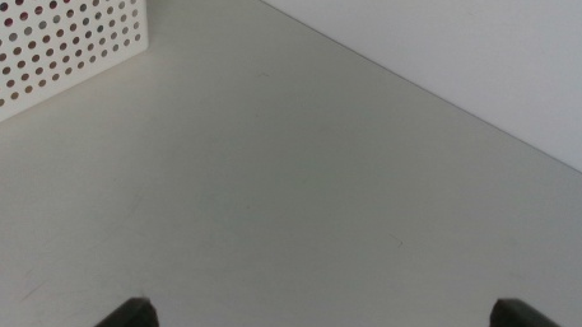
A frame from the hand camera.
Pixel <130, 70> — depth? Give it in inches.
26.7in
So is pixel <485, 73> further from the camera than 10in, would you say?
yes
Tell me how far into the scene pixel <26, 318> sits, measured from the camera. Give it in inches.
17.8in
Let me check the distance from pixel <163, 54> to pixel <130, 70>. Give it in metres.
0.049m
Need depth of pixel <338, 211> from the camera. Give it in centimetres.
54.8cm
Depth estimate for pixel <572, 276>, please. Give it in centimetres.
51.1cm
